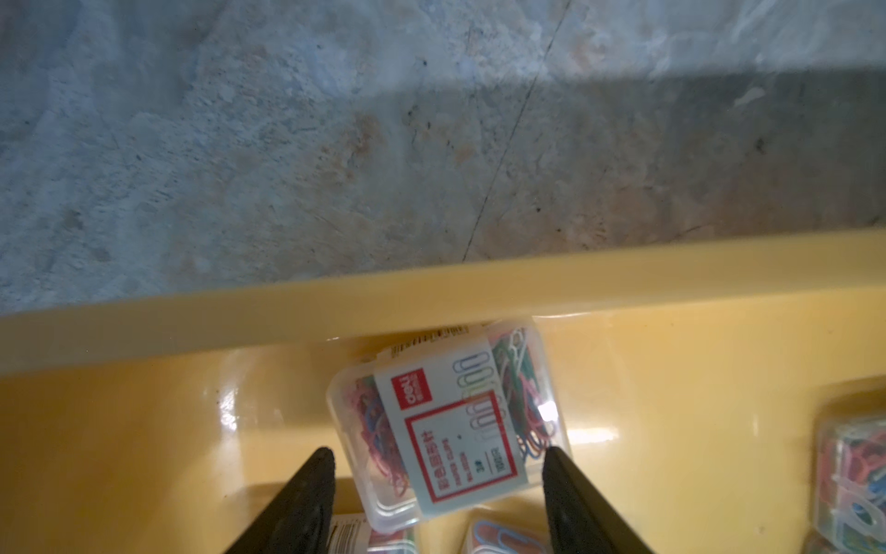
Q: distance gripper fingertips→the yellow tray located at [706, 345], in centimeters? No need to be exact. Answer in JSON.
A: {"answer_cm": 11}
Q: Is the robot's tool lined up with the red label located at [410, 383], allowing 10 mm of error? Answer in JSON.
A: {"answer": false}
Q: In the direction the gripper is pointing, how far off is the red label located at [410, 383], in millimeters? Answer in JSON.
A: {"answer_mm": 8}
